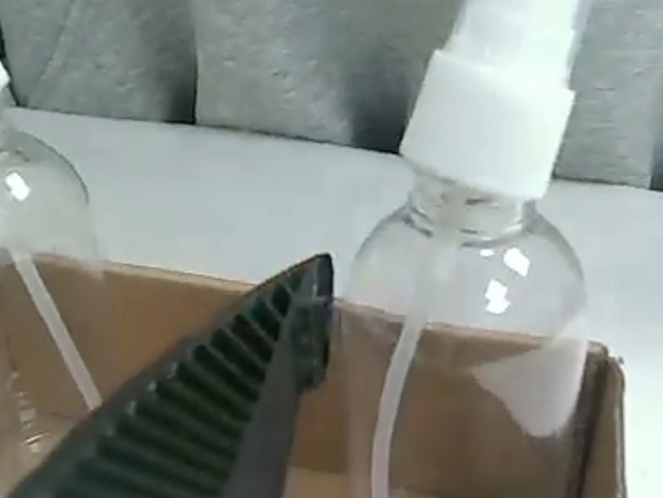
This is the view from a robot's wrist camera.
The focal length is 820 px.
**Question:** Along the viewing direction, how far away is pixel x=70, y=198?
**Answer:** about 7.1 inches

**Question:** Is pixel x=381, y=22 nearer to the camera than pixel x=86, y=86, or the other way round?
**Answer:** pixel x=381, y=22

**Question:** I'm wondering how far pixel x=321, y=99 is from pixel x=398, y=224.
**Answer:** about 9.3 inches

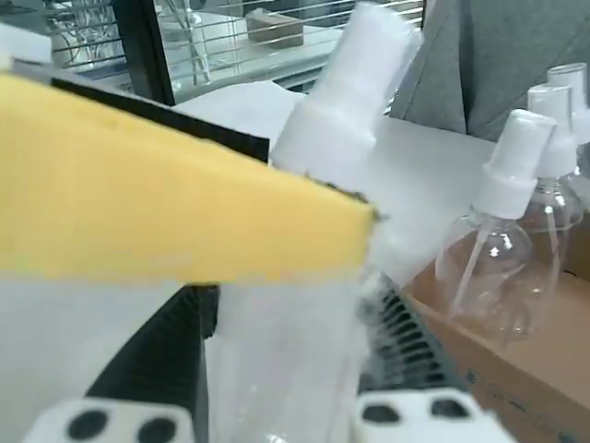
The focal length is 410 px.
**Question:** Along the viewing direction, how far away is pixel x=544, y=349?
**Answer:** about 9.8 inches

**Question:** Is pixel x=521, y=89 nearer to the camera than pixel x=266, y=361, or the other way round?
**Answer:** pixel x=266, y=361

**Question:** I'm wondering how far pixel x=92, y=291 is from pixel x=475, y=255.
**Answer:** about 10.9 inches

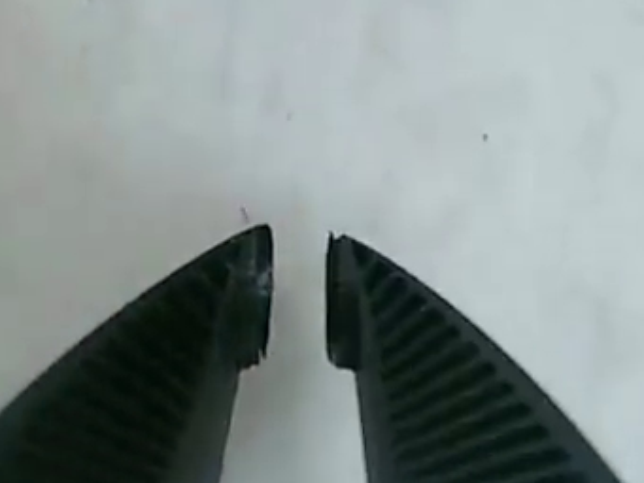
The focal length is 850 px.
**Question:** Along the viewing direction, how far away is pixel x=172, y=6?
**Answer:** about 5.8 inches

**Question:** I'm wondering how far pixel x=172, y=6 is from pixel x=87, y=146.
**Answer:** about 1.1 inches

